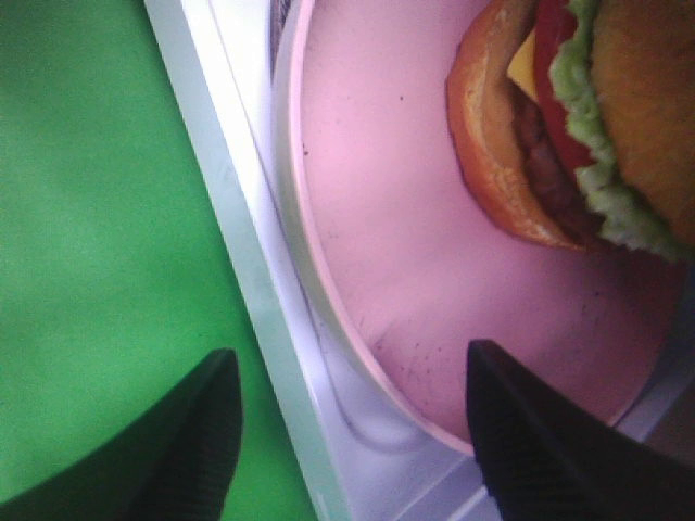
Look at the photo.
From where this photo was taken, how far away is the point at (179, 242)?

about 185 millimeters

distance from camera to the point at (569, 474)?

about 76 millimeters

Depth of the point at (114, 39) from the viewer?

about 174 millimeters

